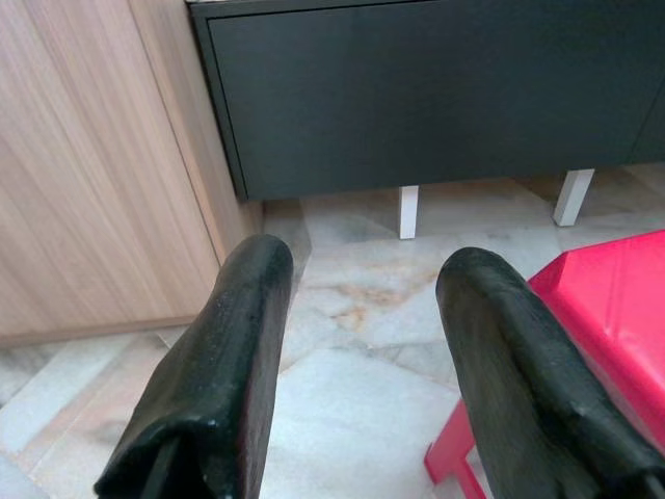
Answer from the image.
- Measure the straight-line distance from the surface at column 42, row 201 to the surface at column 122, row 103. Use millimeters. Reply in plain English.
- The direct distance between the surface at column 42, row 201 and the surface at column 122, row 103 works out to 204 mm.
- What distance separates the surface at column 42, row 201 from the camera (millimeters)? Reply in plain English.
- Judging by eye, the surface at column 42, row 201 is 591 mm from the camera.
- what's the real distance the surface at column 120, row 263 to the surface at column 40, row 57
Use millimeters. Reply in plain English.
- The surface at column 40, row 57 lies at a distance from the surface at column 120, row 263 of about 317 mm.
